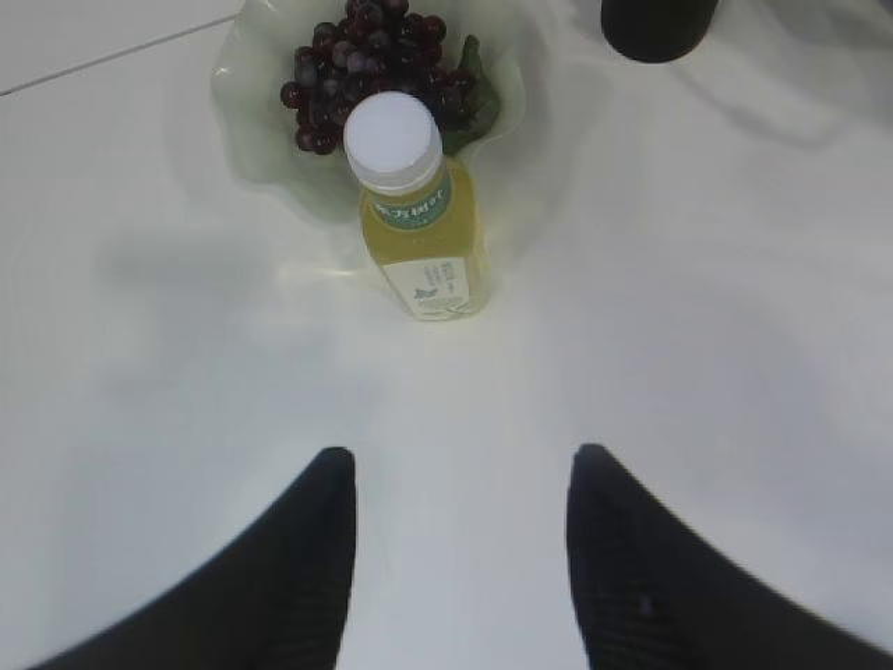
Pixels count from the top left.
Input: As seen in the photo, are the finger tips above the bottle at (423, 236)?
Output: no
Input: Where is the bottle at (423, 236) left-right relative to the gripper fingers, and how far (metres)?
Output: left by 0.016
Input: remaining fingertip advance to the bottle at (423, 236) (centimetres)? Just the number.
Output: 22.9
